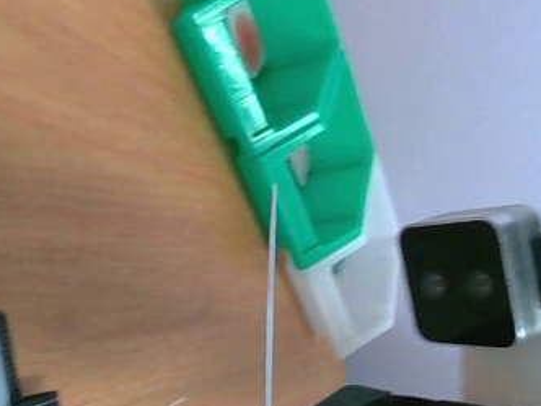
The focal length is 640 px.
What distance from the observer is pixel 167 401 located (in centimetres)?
38.9

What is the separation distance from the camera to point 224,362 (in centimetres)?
46.4

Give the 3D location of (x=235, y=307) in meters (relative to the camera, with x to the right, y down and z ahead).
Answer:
(-0.027, 0.082, 0.495)

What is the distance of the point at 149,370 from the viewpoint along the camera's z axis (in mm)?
379

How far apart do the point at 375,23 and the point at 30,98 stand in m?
0.579

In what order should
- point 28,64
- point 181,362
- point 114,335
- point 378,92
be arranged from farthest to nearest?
point 378,92 → point 181,362 → point 114,335 → point 28,64

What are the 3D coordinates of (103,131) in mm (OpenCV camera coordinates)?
(-99, -42, 380)

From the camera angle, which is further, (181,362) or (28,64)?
(181,362)

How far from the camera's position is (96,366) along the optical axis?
0.336 metres

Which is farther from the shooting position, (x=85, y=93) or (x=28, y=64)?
(x=85, y=93)

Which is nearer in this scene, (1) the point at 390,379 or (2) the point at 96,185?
(2) the point at 96,185

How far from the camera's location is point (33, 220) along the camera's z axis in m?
0.314

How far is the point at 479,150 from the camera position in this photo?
744 mm

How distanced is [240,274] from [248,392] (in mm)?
93

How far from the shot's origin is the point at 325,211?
1.999 feet

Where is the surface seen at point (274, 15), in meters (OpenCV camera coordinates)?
(0.004, -0.173, 0.608)

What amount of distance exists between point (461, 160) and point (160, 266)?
1.504 ft

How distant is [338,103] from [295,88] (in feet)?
0.351

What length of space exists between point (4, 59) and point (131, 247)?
0.128 metres

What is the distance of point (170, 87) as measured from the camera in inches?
18.18

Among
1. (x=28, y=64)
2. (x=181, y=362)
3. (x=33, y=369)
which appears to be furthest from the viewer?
(x=181, y=362)

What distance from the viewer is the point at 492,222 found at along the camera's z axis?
188mm

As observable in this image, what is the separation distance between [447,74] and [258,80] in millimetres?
286
